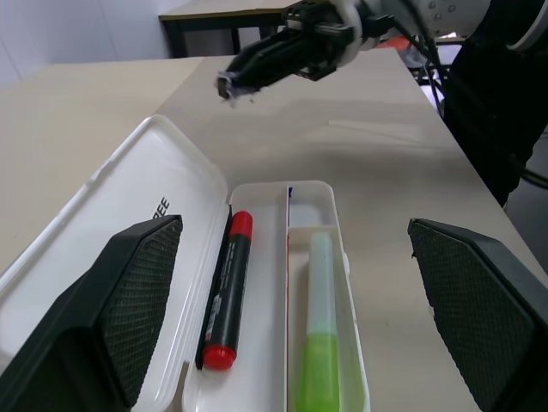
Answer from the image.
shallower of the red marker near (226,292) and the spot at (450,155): red marker near (226,292)
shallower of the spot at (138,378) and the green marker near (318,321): spot at (138,378)
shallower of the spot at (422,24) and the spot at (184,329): spot at (184,329)
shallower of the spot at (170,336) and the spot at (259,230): spot at (170,336)
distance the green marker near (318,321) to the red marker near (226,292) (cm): 6
